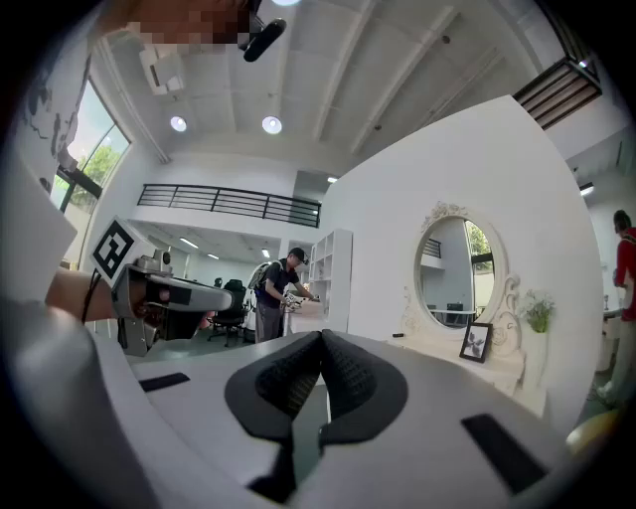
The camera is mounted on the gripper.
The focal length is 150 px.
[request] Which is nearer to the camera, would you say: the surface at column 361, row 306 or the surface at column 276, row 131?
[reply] the surface at column 361, row 306
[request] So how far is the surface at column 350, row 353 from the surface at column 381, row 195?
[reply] 161.0 cm
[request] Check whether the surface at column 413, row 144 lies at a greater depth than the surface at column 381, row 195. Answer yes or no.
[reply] no
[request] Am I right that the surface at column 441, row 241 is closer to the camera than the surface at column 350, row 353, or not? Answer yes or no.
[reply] no
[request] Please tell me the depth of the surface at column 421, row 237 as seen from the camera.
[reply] 84.0 cm
